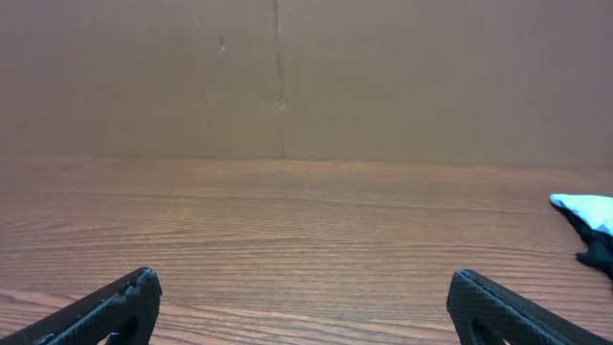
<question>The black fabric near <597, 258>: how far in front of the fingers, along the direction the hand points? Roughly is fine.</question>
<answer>8 in or so.</answer>
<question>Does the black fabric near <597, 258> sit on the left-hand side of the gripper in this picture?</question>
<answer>no</answer>
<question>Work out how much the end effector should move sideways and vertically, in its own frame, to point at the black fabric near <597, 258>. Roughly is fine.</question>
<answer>The gripper should go 13 in to the right and 6 in down.</answer>
